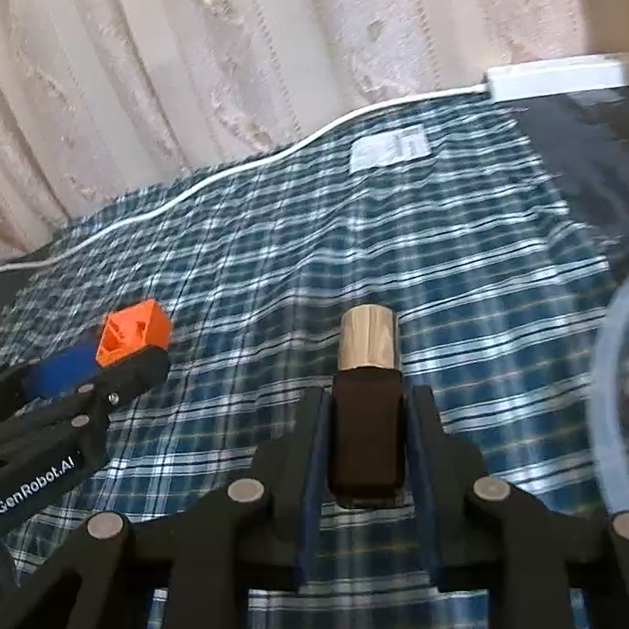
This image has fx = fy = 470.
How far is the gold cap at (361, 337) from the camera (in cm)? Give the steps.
True span ≈ 1.6 cm
Endpoints: (341, 337), (397, 337)
Span in pixels = 397 - 341 = 56 px
Distance = focal length × true span / span in pixels = 470 × 1.6 / 56 = 13.4 cm
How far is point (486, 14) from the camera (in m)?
0.43
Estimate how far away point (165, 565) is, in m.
0.06
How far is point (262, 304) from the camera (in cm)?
32.0
